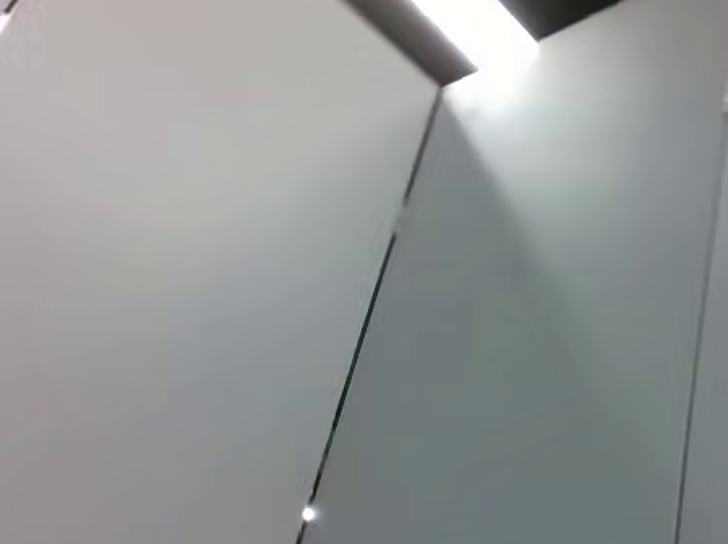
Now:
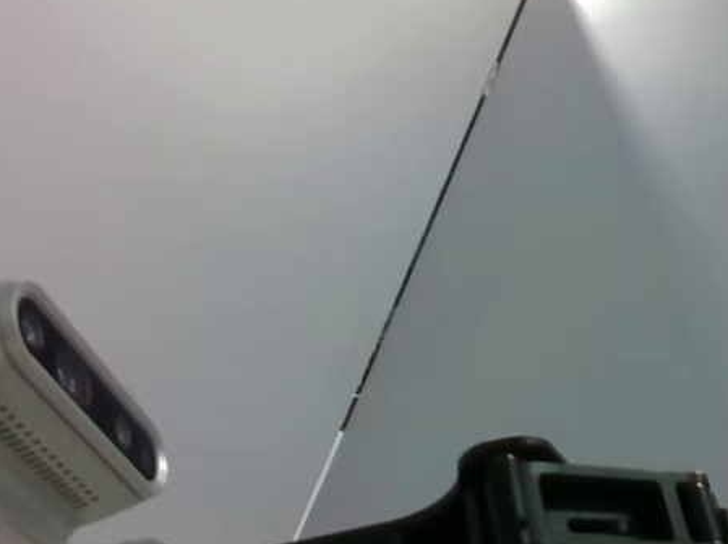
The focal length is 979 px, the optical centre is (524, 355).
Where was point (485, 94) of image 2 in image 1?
[396, 231]
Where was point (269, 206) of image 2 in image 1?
[193, 363]
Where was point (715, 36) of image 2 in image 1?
[597, 159]
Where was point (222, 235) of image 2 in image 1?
[148, 397]
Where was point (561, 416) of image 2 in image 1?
[489, 535]
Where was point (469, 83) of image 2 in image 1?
[380, 221]
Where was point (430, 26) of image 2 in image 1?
[336, 174]
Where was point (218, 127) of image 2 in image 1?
[135, 295]
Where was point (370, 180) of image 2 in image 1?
[291, 325]
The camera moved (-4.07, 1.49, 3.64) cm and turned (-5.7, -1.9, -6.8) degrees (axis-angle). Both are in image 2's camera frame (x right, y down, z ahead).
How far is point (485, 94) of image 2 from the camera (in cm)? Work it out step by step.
In image 1: (396, 231)
Lens distortion: small
Without the rotation = (396, 231) rotated by (5.7, 1.9, 6.8) degrees = (448, 119)
Parallax in x = 448 - 485 = -37 px
Pixels from centre = 448 - 524 = -76 px
Depth = (focal length * move right - pixels from centre * move ahead) / parallax = (979 * (-4.07) - (-76) * 3.64) / (-37) = (-3984.53 - (-276.64)) / (-37) = -3707.89 / (-37) = 100.2 cm
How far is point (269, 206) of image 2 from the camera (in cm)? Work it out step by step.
In image 1: (193, 363)
Lens distortion: small
Without the rotation = (193, 363) rotated by (5.7, 1.9, 6.8) degrees = (234, 229)
Parallax in x = 234 - 269 = -35 px
Pixels from centre = 234 - 524 = -290 px
Depth = (focal length * move right - pixels from centre * move ahead) / parallax = (979 * (-4.07) - (-290) * 3.64) / (-35) = (-3984.53 - (-1055.6)) / (-35) = -2928.93 / (-35) = 83.7 cm
